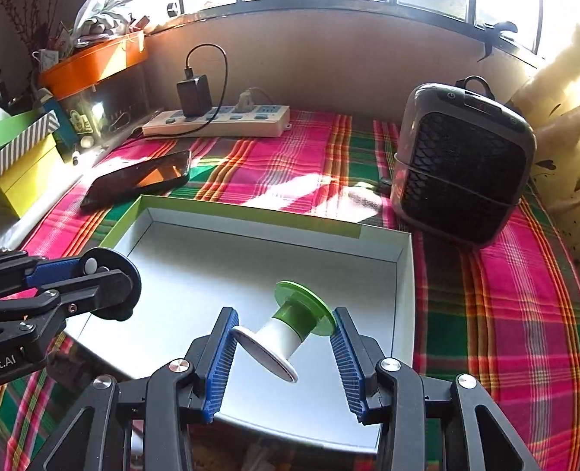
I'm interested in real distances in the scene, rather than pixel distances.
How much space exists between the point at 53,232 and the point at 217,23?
0.471 metres

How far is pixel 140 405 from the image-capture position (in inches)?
2.32

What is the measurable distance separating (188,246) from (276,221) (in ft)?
0.278

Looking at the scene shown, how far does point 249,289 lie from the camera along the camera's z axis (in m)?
0.195

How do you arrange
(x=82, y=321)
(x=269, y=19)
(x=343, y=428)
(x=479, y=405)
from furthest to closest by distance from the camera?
1. (x=269, y=19)
2. (x=82, y=321)
3. (x=343, y=428)
4. (x=479, y=405)

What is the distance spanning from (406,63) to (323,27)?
0.502 ft

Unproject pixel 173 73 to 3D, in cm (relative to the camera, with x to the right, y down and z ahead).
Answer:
(-26.1, -37.4, 48.4)

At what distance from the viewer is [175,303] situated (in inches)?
7.39

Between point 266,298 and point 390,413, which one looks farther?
point 266,298

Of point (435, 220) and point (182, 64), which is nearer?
point (435, 220)

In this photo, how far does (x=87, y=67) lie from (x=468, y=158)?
0.587m

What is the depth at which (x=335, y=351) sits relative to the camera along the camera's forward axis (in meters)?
0.104

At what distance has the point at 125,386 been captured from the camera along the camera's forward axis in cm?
6.5

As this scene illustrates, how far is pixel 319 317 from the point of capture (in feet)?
0.338

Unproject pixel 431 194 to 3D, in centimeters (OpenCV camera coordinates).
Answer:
(11.8, -3.5, 19.8)

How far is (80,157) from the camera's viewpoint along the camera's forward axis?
406 millimetres

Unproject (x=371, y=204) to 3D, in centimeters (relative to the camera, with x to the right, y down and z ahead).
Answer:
(8.1, -3.1, 25.7)

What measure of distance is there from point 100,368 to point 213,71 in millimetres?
550

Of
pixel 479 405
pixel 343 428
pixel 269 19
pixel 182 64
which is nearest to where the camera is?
pixel 479 405

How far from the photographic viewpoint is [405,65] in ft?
1.162

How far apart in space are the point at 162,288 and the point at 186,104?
0.323m

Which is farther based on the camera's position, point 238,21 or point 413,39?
point 238,21

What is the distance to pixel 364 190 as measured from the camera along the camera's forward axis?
0.275 m
